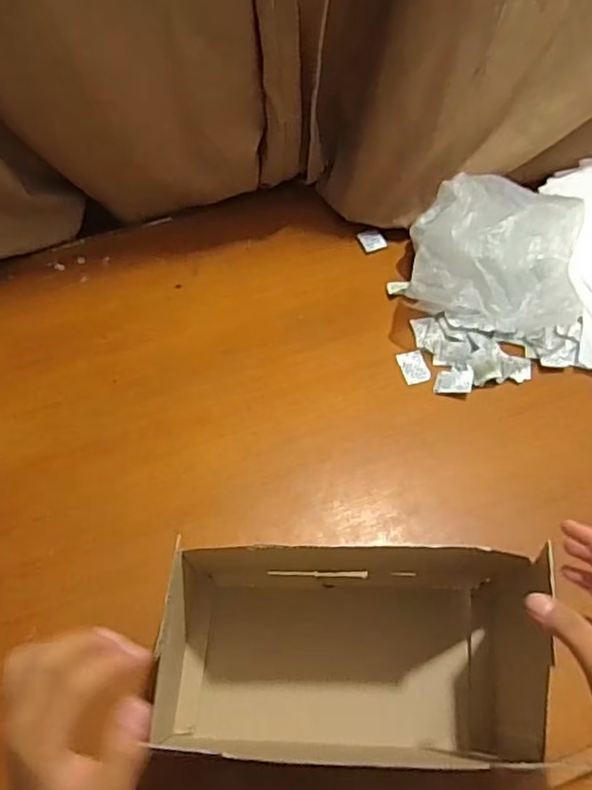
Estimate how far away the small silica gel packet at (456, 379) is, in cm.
69.3
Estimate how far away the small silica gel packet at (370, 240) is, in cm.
79.3
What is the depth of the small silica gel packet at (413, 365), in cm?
70.9
